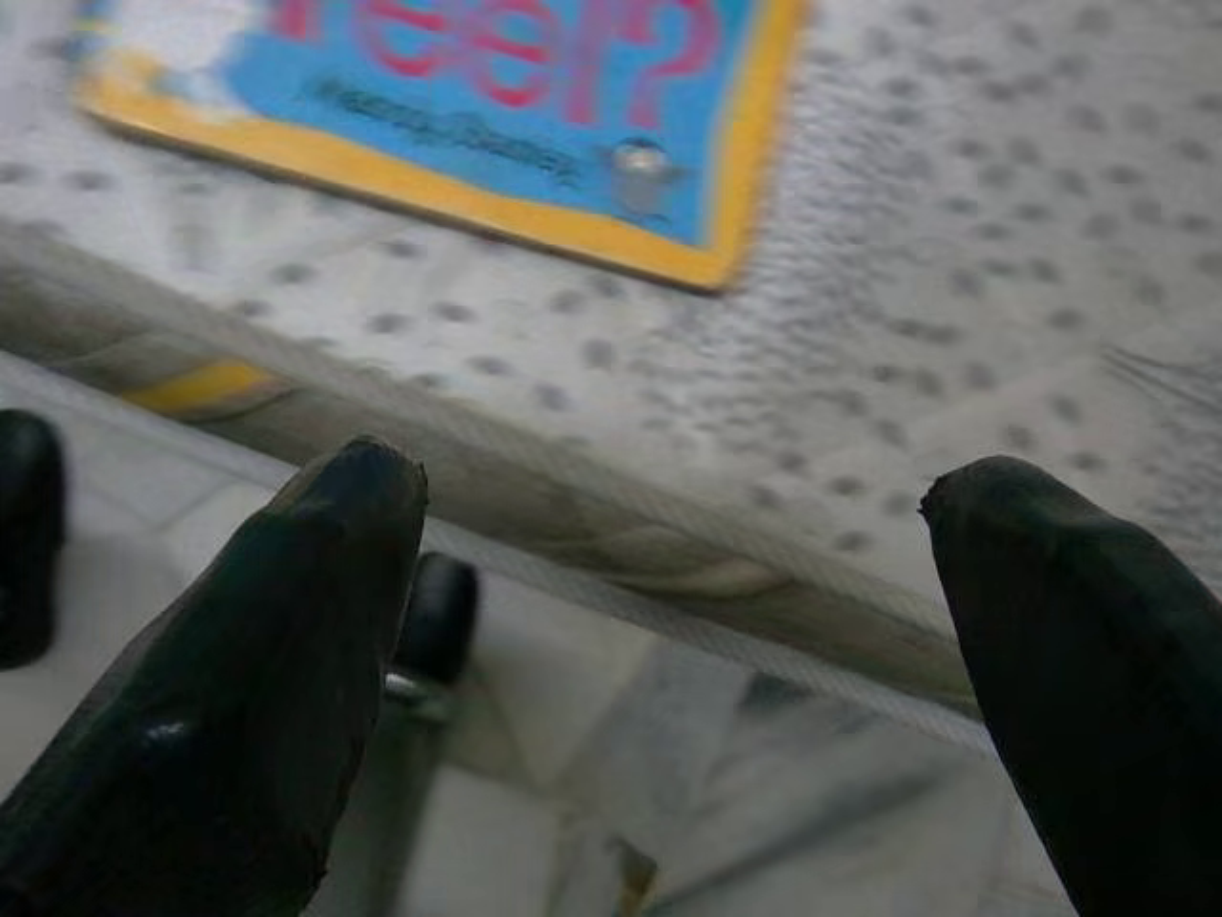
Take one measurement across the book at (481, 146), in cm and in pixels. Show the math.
Actual size ≈ 16.1 cm
Endpoints: (168, 146), (774, 146)
Size in pixels = 774 - 168 = 606 px
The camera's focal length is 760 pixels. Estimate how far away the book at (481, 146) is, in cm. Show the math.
Depth = focal length * actual size / size in pixels = 760 * 16.1 / 606 = 20.2 cm
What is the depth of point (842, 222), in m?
0.220
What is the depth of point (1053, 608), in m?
0.075
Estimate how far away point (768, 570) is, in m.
0.223
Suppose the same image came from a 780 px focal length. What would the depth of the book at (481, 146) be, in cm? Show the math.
Depth = focal length * actual size / size in pixels = 780 * 16.1 / 606 = 20.7 cm
